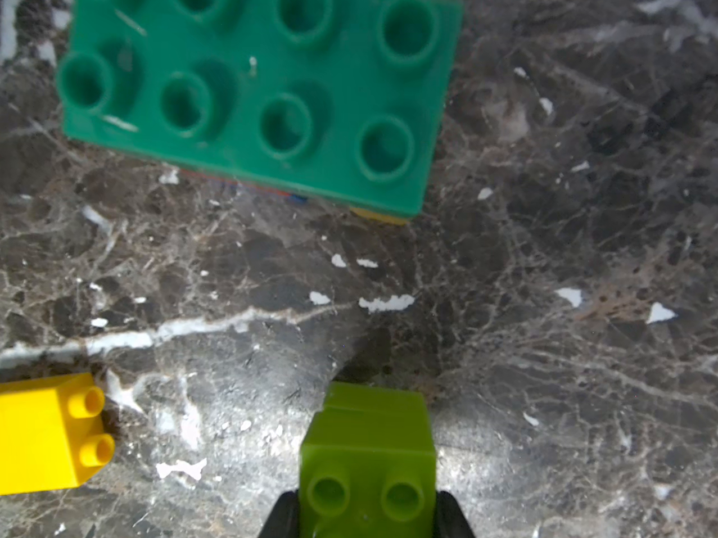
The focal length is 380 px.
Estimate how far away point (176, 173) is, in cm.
12.3
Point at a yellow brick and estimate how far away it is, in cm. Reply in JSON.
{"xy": [27, 435], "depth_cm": 12.0}
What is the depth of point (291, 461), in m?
0.134
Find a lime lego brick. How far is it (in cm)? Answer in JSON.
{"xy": [366, 444], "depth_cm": 8.7}
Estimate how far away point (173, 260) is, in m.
0.126
